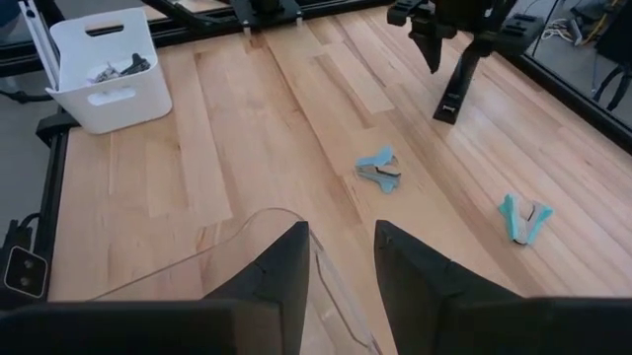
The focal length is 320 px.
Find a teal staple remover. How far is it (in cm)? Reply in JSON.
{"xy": [369, 166], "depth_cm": 39.3}
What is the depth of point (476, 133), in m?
0.46
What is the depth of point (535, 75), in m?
0.53
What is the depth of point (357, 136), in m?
0.46
